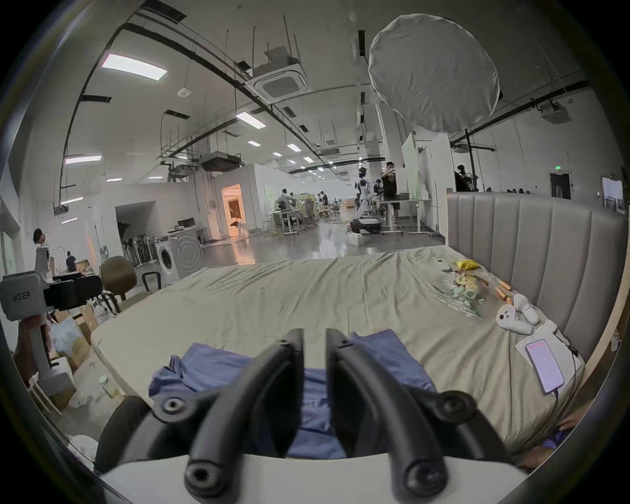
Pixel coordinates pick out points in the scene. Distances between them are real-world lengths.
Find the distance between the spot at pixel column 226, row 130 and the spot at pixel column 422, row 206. 634 cm
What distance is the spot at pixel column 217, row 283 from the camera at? 101 cm
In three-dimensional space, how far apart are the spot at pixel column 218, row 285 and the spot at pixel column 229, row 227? 623 cm
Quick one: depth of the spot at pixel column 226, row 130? 493 cm
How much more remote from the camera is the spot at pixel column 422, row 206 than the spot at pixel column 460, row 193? 298 cm
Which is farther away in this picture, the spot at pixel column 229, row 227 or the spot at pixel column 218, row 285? The spot at pixel column 229, row 227
